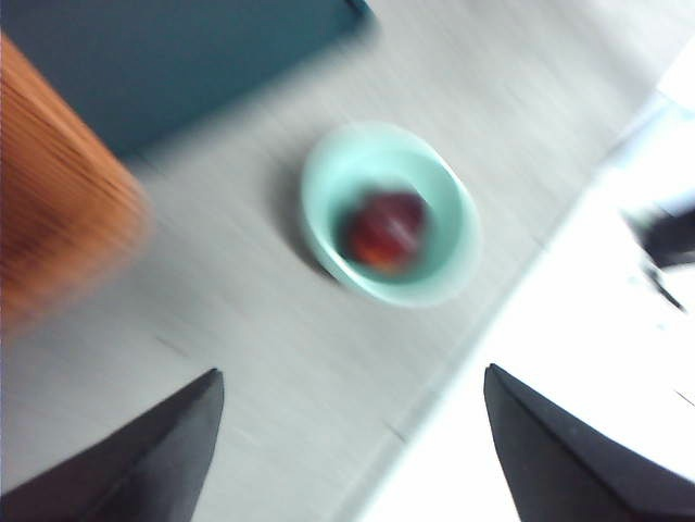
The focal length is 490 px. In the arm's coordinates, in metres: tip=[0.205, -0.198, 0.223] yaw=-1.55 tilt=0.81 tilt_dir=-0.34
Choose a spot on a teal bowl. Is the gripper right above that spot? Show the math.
Teal bowl: at (363, 158)
Going straight down, the gripper lands at: (242, 431)
Gap right in the image: about 0.074 m
Gap up in the image: about 0.200 m
Image right, in the arm's axes = (cos(yaw), sin(yaw)) = (cos(-1.55), sin(-1.55)) = (0.021, -1.000)
Image up, in the arm's axes = (-sin(yaw), cos(yaw)) = (1.000, 0.021)
Move = gap right * image right + gap up * image up = 0.074 * (0.021, -1.000) + 0.200 * (1.000, 0.021) = (0.202, -0.070) m
New position = tip + move = (0.205, -0.198) + (0.202, -0.070) = (0.407, -0.268) m
Length of the move = sqrt(0.202^2 + (-0.070)^2) = 0.214 m
Lined up (within 0.02 m)? 0.214 >= 0.02, so no
